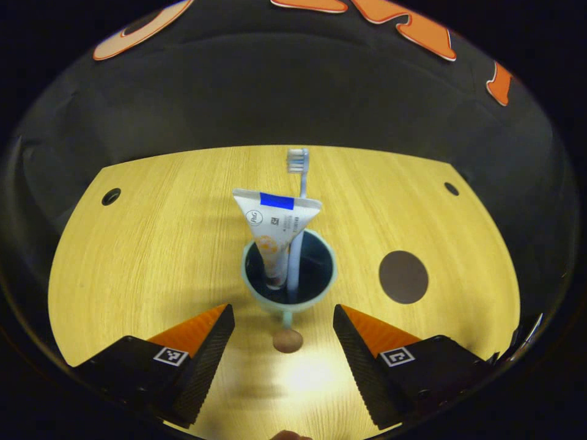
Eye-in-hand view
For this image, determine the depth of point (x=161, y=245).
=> 25 centimeters
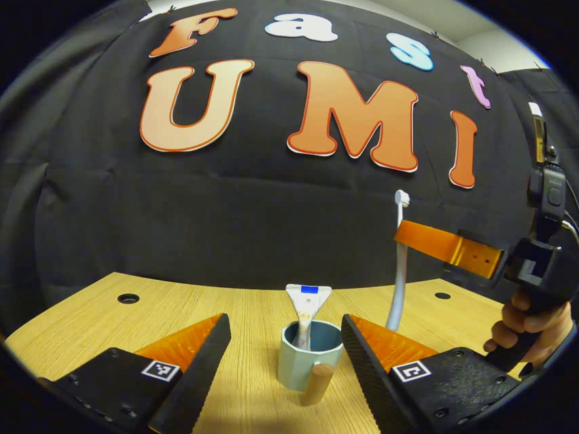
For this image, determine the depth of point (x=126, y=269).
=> 49 centimeters
